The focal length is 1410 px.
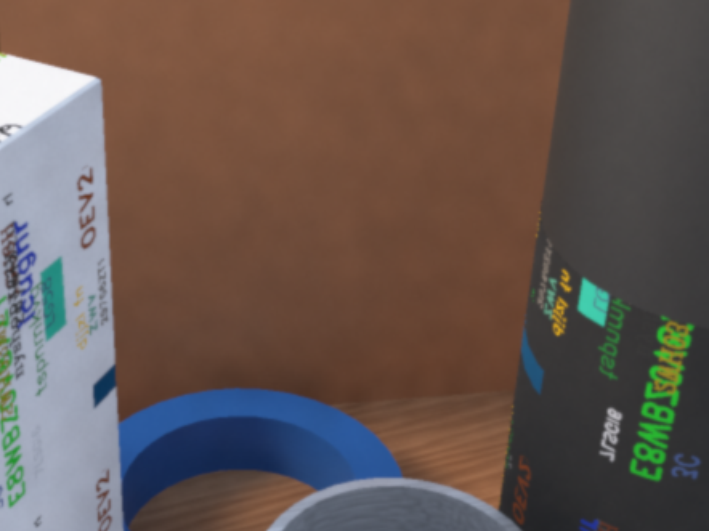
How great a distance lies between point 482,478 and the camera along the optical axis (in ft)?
1.629

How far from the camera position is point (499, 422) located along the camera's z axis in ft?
1.717

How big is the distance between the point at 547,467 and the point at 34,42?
7.95 inches

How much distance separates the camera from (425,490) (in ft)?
1.139

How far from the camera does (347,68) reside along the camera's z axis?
45.3 cm

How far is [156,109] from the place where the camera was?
44.8 cm

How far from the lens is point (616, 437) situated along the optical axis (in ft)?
1.091

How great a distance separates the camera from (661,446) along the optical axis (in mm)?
328

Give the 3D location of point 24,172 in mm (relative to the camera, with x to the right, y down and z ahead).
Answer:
(-67, -19, 285)

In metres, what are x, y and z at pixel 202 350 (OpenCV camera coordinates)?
(-0.054, 0.030, 0.503)

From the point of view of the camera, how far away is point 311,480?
487 millimetres

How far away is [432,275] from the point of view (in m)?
0.504

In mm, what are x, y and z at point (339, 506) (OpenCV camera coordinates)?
(-4, 59, 347)
